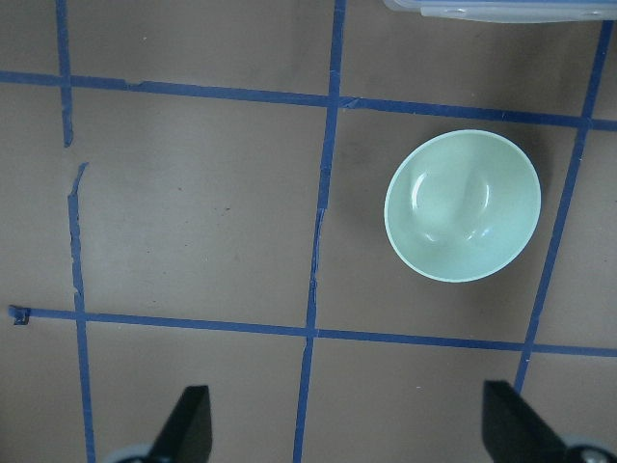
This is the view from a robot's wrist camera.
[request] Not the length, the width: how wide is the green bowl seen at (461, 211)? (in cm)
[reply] Close to 13.6 cm.
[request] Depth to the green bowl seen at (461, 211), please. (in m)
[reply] It's about 0.441 m away.
